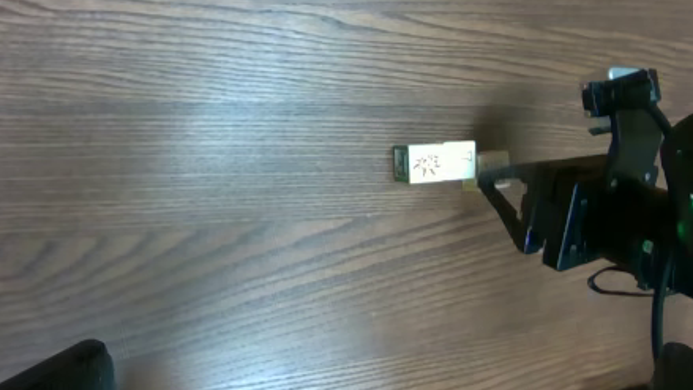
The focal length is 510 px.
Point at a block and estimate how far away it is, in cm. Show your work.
Location: (427, 163)
Opposite edges: (396, 165), (474, 159)
Size in pixels = sqrt((474 - 396)^2 + (165 - 159)^2) = 78 px
True size: about 6.4 cm
Distance from the camera = focal length * true size / size in pixels = 510 * 6.4 / 78 = 41.8 cm
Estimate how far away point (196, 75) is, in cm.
36.0
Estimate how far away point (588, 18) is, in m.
0.482
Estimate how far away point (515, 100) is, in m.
0.460
